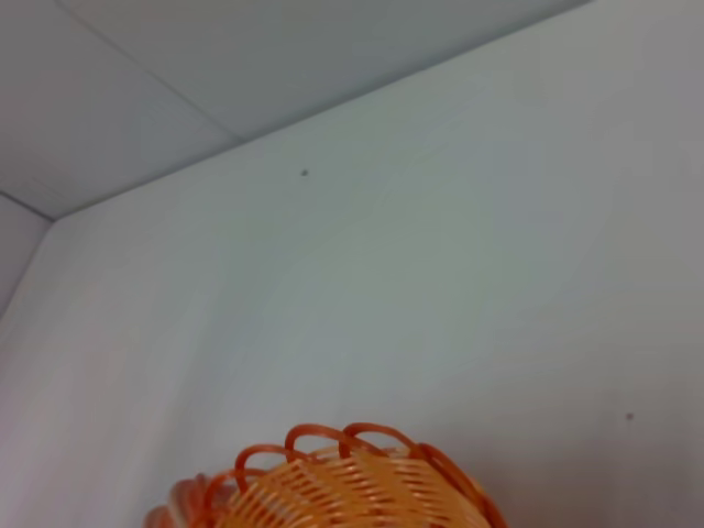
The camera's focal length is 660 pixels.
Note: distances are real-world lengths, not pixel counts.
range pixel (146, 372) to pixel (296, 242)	16.5 centimeters
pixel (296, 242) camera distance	44.8 centimeters
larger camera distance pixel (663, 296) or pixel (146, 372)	Pixel (146, 372)
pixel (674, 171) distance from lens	27.1 centimeters
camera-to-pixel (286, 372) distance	38.7 centimeters
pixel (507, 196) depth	32.9 centimeters
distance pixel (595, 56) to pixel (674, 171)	9.1 centimeters
